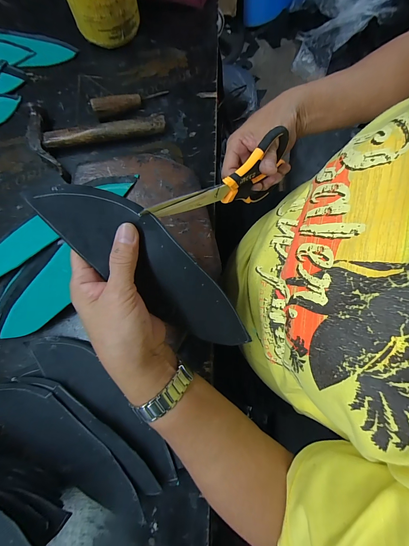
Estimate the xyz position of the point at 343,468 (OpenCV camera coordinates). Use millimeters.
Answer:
(106, 148, 185)

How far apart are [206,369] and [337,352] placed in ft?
0.558

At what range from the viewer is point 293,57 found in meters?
1.245

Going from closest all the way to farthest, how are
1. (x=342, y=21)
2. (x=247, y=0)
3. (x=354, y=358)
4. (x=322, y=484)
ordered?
(x=354, y=358)
(x=322, y=484)
(x=342, y=21)
(x=247, y=0)

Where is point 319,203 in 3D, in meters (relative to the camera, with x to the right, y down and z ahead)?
(0.102, -0.062, 0.216)

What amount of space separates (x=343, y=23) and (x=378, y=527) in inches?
67.67

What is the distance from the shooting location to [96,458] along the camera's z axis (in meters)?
0.264

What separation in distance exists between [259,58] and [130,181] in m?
1.420

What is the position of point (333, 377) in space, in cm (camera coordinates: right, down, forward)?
(9.0, 7.3, 17.1)

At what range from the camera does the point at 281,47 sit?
1258 millimetres

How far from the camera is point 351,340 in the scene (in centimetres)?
16.5

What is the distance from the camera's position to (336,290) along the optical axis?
179 mm

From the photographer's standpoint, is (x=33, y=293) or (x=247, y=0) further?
(x=247, y=0)

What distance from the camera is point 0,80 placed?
0.364 meters

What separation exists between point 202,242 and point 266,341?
14.1 centimetres

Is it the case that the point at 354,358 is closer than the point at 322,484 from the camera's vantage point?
Yes

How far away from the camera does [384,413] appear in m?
0.145

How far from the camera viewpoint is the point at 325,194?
212mm

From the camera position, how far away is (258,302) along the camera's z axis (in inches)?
11.17

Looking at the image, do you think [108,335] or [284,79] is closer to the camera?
[108,335]

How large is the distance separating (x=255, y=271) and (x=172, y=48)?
38.4 cm

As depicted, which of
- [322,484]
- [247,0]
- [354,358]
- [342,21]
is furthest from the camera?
[247,0]

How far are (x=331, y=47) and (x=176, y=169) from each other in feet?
4.658
